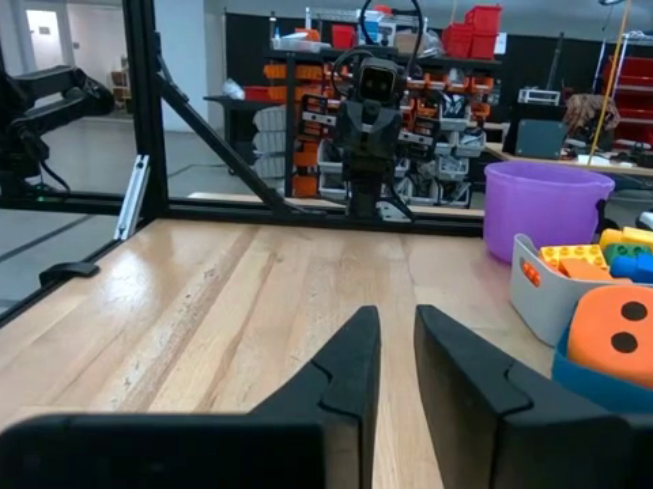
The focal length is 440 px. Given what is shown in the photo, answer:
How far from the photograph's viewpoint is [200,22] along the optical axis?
15.591 feet

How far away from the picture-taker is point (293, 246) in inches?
26.87

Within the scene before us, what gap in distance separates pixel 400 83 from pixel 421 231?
0.877 feet

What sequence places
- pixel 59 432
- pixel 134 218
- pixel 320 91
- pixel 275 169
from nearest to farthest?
pixel 59 432, pixel 134 218, pixel 320 91, pixel 275 169

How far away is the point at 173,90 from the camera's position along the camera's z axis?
27.59 inches

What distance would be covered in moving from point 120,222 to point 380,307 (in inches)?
16.82

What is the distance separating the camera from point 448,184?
2.333 metres

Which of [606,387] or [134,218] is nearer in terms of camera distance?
[606,387]

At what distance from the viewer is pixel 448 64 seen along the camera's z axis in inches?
85.00

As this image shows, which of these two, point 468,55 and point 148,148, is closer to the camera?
point 148,148

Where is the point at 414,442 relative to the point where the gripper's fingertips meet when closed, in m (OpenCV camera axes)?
(0.048, 0.126, 0.210)

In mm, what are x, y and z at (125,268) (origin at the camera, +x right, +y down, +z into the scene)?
(-258, 31, 583)

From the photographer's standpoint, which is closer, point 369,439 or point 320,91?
point 369,439

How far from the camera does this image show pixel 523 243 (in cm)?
51.9

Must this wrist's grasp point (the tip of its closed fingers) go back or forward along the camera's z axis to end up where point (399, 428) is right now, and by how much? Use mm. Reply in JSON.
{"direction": "forward", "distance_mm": 223}

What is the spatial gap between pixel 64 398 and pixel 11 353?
0.310 ft

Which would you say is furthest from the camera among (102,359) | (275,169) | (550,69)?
(550,69)

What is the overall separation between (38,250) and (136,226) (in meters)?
2.340

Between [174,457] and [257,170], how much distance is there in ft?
9.956

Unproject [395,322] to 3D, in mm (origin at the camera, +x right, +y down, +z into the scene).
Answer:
(76, 85, 478)

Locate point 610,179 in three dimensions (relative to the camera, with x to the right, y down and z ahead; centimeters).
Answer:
(40.4, -9.2, 60.0)

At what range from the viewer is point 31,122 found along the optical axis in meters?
0.755

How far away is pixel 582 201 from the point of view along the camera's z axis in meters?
0.564

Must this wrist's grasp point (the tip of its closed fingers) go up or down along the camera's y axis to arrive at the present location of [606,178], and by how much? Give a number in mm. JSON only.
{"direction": "up", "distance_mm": 115}

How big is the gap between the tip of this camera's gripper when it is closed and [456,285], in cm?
48.8

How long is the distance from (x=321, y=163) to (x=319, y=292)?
2.075 meters

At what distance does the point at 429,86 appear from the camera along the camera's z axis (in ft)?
7.196
